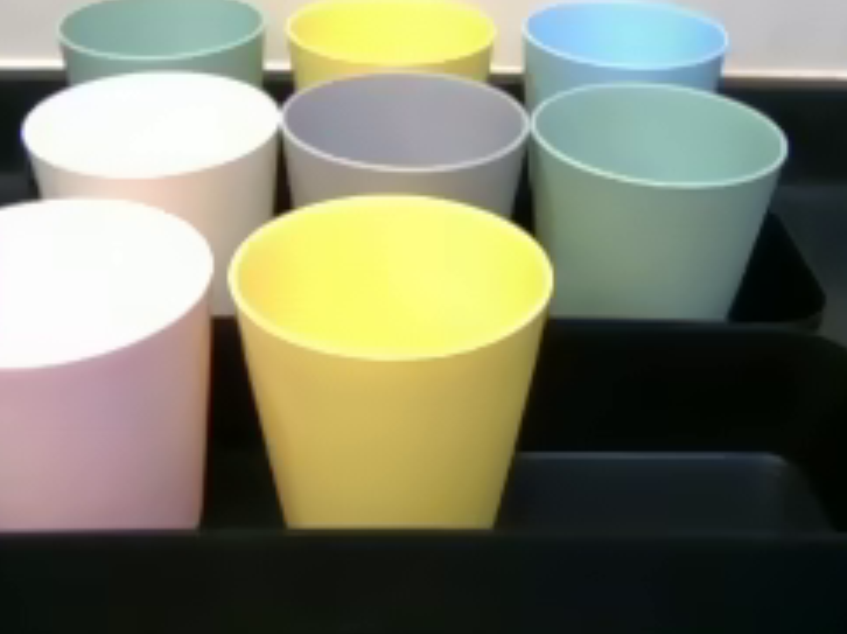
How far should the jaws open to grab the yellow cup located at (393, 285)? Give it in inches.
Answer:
2.5
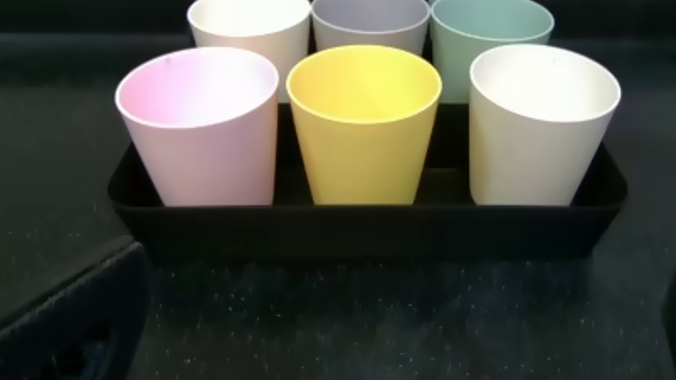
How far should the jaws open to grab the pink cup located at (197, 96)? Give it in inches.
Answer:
2.6
